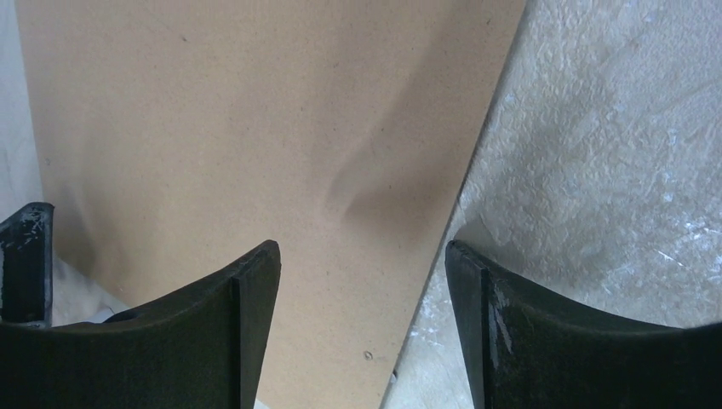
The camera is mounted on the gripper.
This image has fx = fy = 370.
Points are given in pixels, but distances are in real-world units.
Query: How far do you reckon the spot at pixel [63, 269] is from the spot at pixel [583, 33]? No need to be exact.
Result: 40 centimeters.
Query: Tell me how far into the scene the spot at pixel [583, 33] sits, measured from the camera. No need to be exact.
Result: 11 centimeters.
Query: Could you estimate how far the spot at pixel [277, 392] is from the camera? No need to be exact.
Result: 23 centimeters.
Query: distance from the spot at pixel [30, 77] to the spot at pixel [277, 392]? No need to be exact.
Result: 28 centimeters.
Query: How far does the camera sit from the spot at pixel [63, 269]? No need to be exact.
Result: 32 centimeters.
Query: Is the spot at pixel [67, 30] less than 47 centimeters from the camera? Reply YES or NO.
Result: YES.
